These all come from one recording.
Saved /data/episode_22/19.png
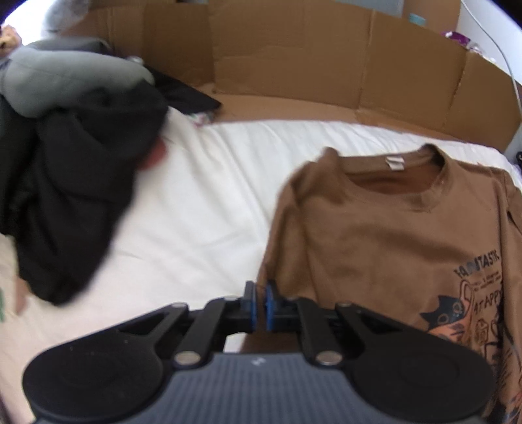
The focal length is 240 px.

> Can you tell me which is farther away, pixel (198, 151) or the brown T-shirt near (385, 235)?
Pixel (198, 151).
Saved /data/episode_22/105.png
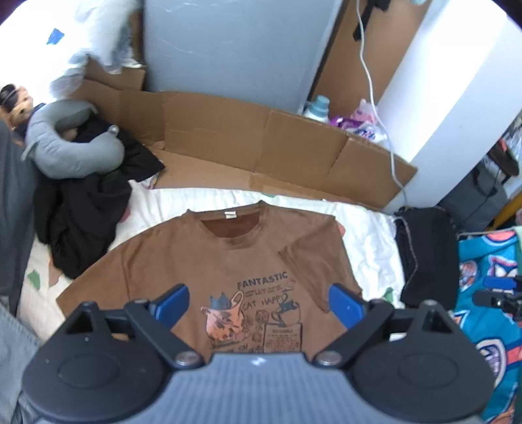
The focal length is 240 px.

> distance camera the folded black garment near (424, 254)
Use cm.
~54.6 cm.
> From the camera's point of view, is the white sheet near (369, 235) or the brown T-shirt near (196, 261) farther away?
The white sheet.
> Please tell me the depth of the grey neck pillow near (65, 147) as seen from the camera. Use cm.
~38.1 cm.
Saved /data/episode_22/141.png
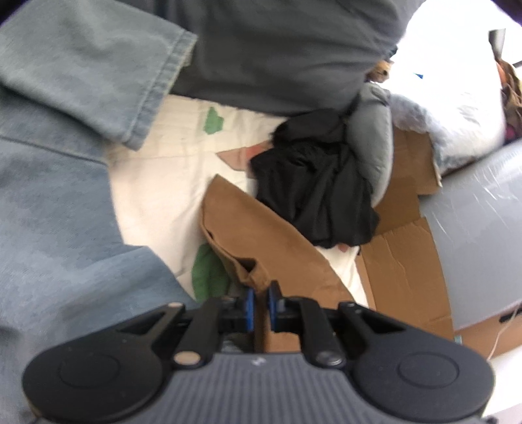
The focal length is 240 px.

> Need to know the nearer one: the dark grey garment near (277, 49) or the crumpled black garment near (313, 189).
The dark grey garment.
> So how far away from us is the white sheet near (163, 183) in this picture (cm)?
~22.8 cm.
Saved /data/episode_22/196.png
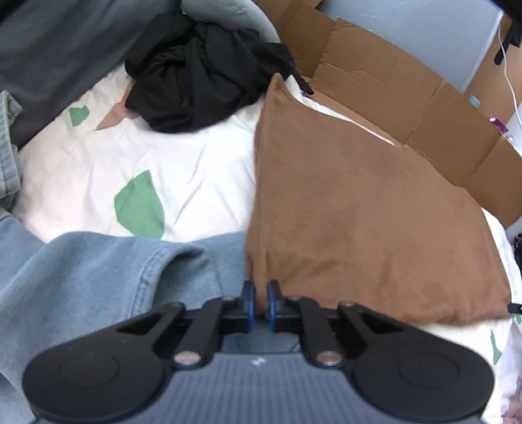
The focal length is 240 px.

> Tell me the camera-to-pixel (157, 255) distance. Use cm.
~14.2 cm.
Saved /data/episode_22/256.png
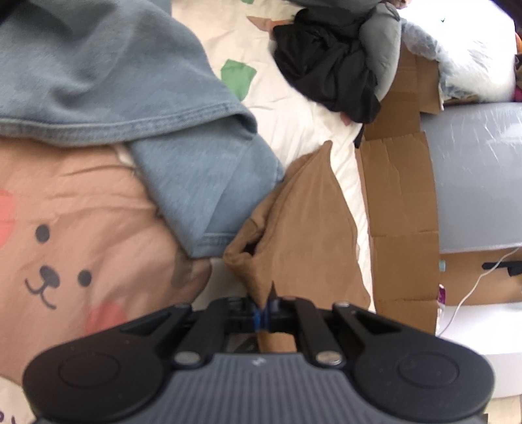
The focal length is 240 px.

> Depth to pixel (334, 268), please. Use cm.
~36.6 cm.
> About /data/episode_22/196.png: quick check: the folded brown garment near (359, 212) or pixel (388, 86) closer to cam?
The folded brown garment near (359, 212).
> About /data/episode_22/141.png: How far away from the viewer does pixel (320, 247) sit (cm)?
~37.8 cm.
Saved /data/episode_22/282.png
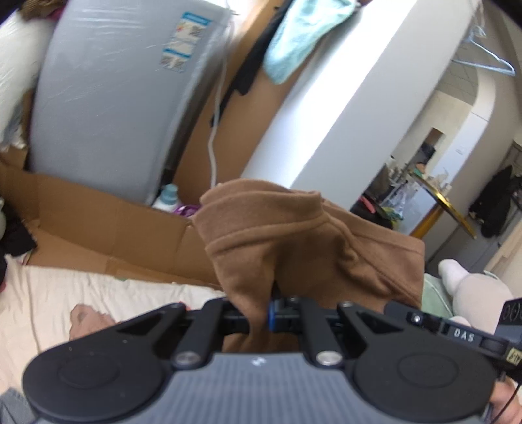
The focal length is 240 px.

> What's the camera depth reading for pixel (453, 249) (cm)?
~211.1 cm.
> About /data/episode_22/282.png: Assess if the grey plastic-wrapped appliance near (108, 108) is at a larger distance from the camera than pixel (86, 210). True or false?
False.
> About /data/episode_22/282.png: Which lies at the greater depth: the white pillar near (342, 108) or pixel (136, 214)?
Pixel (136, 214).
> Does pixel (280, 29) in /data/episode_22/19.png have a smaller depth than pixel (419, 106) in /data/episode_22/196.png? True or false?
True.
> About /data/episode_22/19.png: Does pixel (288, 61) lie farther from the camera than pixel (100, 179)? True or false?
True.
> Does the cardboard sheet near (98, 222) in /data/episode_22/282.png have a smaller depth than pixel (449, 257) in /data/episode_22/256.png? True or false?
True.
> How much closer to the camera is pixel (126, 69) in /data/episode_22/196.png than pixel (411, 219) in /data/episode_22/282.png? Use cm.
154.3 cm.
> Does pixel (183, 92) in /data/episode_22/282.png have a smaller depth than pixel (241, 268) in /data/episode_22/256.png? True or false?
False.
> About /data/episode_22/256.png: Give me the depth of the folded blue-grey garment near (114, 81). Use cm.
~12.2 cm.
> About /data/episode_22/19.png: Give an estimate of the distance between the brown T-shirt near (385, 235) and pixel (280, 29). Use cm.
~39.4 cm.
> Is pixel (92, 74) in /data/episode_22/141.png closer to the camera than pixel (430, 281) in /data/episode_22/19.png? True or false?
True.
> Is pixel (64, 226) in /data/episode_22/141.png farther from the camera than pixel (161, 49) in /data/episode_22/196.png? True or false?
False.
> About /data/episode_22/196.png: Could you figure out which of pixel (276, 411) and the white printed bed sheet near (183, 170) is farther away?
The white printed bed sheet near (183, 170).
